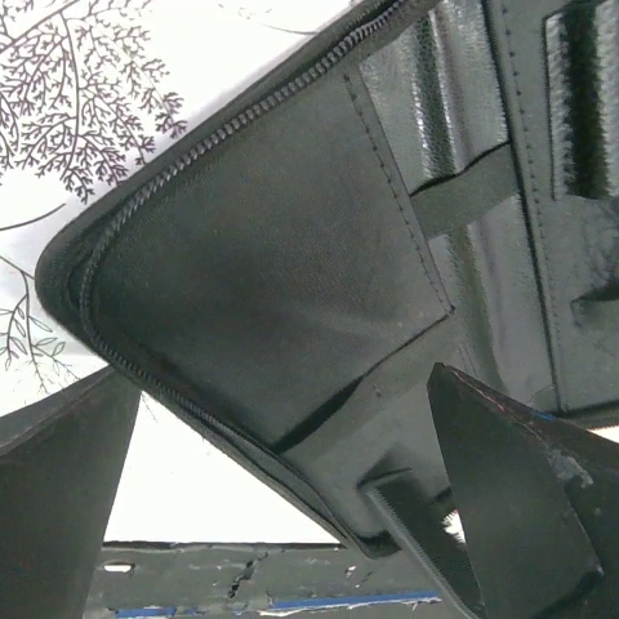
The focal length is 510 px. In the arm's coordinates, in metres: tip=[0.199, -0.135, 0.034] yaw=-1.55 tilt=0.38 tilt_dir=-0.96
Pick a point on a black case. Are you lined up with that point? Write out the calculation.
Black case: at (467, 183)
Spot straight below the gripper: (275, 353)
Error right in the picture ≈ 0.056 m
Error up in the picture ≈ 0.048 m
Picture right, in the arm's axes = (cos(yaw), sin(yaw)) = (cos(-1.55), sin(-1.55)) = (0.021, -1.000)
Picture up, in the arm's axes = (-sin(yaw), cos(yaw)) = (1.000, 0.021)
Move = error right * picture right + error up * picture up = 0.056 * (0.021, -1.000) + 0.048 * (1.000, 0.021) = (0.049, -0.055) m
New position = tip + move = (0.199, -0.135) + (0.049, -0.055) = (0.248, -0.190) m
Length of the move = sqrt(0.049^2 + (-0.055)^2) = 0.074 m
Lined up (within 0.02 m)? 0.074 >= 0.02, so no
